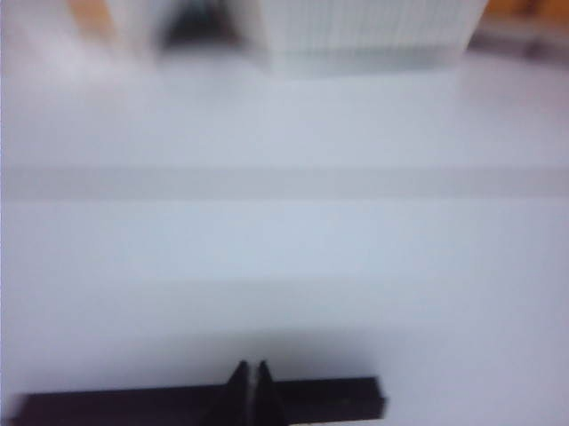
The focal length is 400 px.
Guess how far the surface at (534, 364) is from the lens. [centimeters] Number only. 19.8
What is the distance between the camera and the handle at (338, 394) (centimeters)? Number only. 17.1
i need the depth for the surface at (206, 401)
[centimeters] Number only. 16.4
Give me the depth of the surface at (490, 402). [centimeters] Number only. 21.1
